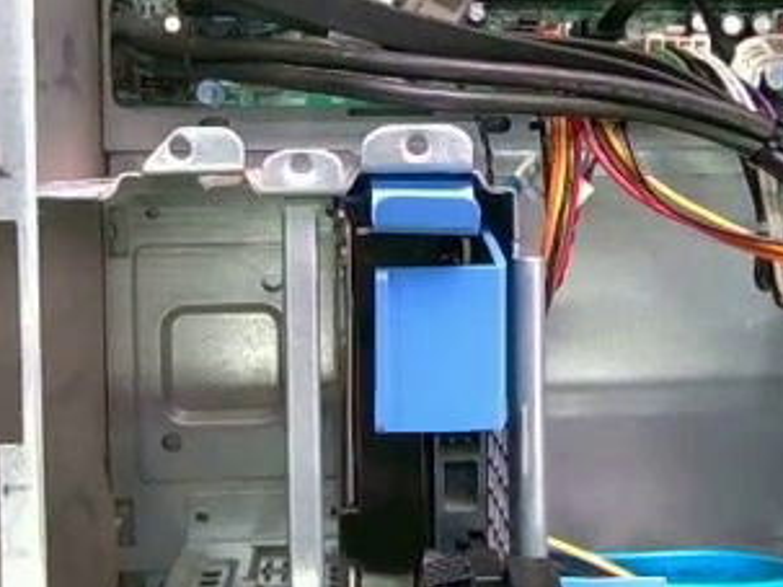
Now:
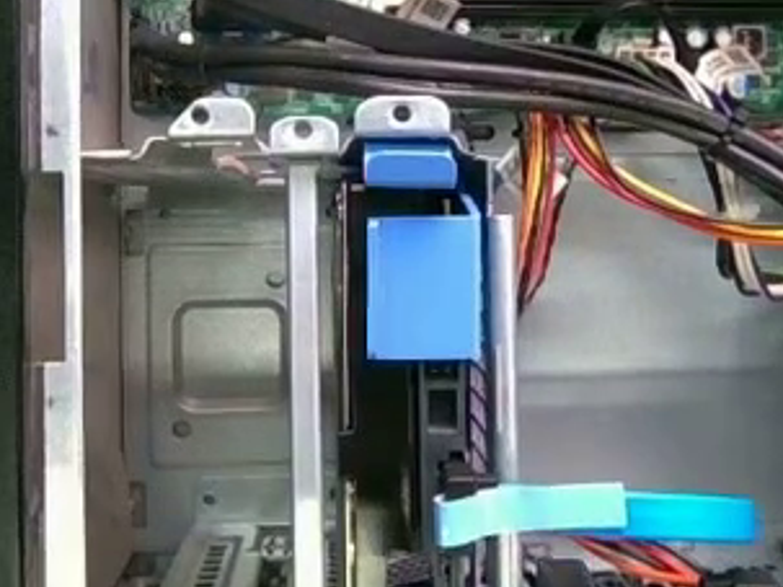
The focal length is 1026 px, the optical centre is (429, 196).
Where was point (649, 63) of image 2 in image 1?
[683, 55]
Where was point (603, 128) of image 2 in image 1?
[633, 128]
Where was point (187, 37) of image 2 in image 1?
[173, 22]
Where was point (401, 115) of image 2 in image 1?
[416, 146]
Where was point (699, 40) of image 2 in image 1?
[735, 26]
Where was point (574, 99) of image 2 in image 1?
[603, 101]
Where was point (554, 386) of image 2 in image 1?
[574, 396]
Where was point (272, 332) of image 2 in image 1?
[269, 339]
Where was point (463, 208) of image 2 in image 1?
[486, 251]
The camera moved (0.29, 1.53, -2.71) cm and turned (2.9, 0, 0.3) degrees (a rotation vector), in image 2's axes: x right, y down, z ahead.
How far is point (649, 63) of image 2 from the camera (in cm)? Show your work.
Match in image 1: (683, 55)
Lens distortion: small
Corrected for the turn = (683, 55) rotated by (-2.9, 0, -0.3) degrees = (681, 106)
Disparity in y = 106 - 63 = 43 px
Pixels from centre = 106 - 196 = -90 px
Depth = (focal length * move down - pixels from centre * move ahead) / disparity = (1026 * 1.53 - (-90) * (-2.71)) / 43 = (1569.78 - 243.9) / 43 = 1325.88 / 43 = 30.8 cm
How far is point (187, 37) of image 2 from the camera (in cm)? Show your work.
Match in image 1: (173, 22)
Lens distortion: small
Corrected for the turn = (173, 22) rotated by (-2.9, 0, -0.3) degrees = (174, 76)
Disparity in y = 76 - 37 = 39 px
Pixels from centre = 76 - 196 = -120 px
Depth = (focal length * move down - pixels from centre * move ahead) / disparity = (1026 * 1.53 - (-120) * (-2.71)) / 39 = (1569.78 - 325.2) / 39 = 1244.58 / 39 = 31.9 cm
